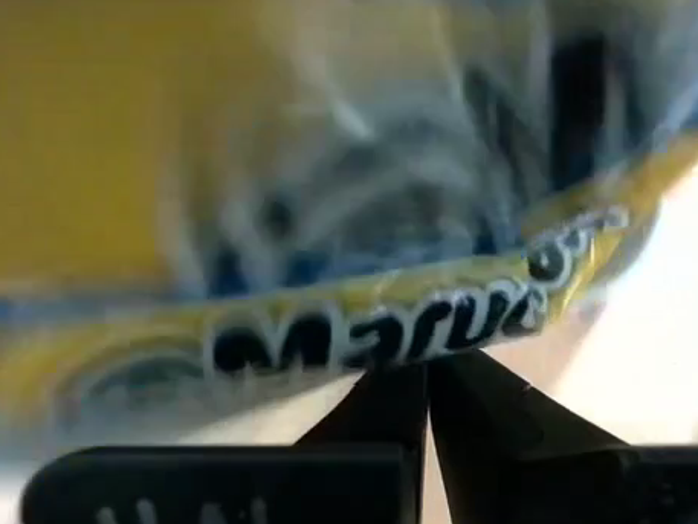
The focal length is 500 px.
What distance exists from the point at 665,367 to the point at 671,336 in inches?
0.60

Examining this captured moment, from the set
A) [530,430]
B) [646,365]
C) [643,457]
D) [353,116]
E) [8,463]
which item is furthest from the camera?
[646,365]

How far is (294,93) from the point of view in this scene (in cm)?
17.8

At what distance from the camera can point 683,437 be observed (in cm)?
23.7

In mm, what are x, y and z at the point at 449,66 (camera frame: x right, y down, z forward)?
(40, -77, 194)

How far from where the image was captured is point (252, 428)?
168 millimetres

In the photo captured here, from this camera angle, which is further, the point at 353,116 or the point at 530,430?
the point at 353,116

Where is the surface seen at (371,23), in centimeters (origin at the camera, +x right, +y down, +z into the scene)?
(0.9, -9.0, 18.6)

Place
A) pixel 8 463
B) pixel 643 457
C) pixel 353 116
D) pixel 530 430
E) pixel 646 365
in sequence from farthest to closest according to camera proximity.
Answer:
1. pixel 646 365
2. pixel 353 116
3. pixel 8 463
4. pixel 530 430
5. pixel 643 457

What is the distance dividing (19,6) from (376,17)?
115mm

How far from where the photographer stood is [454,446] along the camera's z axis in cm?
8.0

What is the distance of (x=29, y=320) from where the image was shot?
0.15 metres

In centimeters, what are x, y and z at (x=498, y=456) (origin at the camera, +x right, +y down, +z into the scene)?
(1.8, 2.4, 5.9)

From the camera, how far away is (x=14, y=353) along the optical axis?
0.15m

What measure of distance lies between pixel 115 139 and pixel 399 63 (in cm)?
10.4

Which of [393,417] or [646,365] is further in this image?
[646,365]

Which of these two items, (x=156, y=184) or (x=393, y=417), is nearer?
(x=393, y=417)

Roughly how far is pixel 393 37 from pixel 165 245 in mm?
114

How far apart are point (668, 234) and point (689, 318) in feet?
0.15

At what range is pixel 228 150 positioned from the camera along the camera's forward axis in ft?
0.56

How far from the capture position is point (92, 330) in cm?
15.1

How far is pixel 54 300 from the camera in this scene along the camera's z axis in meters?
0.15

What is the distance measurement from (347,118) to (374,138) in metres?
0.01
